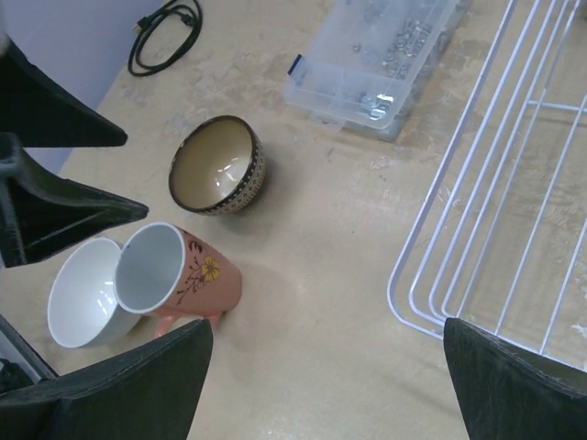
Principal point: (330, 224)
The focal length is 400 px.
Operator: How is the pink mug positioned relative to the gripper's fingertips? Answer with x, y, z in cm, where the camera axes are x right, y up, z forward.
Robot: (-11.9, -1.8, 18.5)
